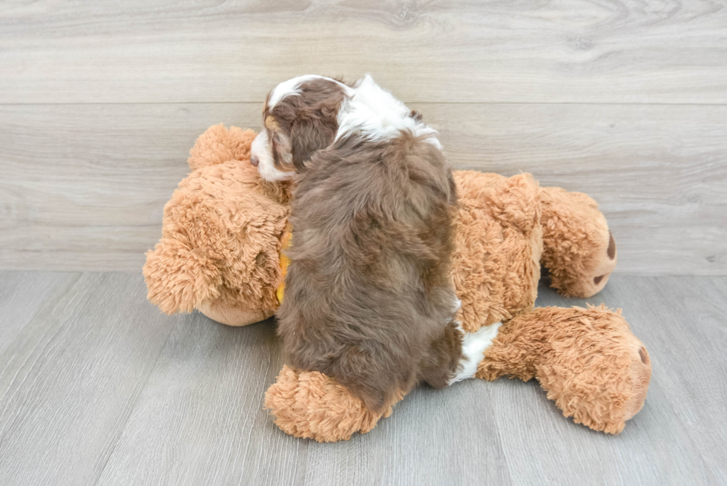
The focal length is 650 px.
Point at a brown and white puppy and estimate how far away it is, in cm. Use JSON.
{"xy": [366, 239], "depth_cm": 53.2}
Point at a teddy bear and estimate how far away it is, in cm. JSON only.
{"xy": [484, 277], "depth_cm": 63.2}
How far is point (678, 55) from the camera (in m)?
0.695
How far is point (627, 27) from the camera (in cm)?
68.2
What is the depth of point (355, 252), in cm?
53.3
